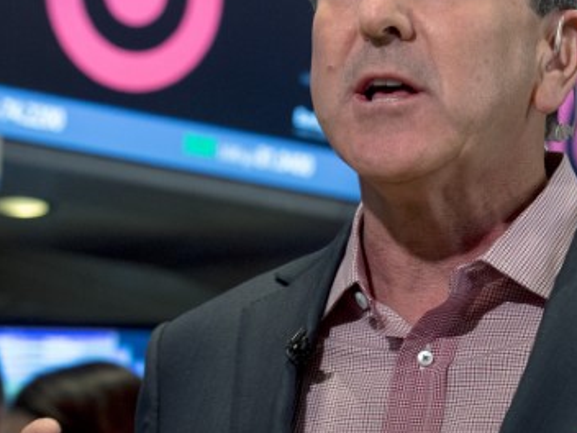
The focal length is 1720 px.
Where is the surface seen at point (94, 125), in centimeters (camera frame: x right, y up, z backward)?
(-41, 19, -372)

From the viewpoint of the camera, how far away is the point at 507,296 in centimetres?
205

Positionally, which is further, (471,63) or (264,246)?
(264,246)

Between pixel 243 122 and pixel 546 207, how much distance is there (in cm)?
178

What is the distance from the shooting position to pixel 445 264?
2.15 meters

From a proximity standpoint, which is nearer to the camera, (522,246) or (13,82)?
(522,246)

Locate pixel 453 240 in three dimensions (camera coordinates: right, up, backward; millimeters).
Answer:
(206, -30, -2148)

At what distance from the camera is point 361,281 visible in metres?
2.14

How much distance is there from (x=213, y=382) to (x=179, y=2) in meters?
1.78

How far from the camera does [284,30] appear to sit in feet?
12.8

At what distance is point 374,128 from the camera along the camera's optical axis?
6.73ft

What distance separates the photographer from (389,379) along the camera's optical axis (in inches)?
79.8

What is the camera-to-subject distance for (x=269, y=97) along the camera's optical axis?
3.87 m

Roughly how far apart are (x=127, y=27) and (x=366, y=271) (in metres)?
1.72

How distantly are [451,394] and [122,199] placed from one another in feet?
6.60

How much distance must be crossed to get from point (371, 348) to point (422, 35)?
0.38 m

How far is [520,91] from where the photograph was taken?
216 centimetres

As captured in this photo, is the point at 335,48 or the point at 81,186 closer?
the point at 335,48

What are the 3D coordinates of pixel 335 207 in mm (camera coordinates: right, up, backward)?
(107, 21, -3949)

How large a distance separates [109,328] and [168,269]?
1.44 ft

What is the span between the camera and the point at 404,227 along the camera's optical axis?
216 cm
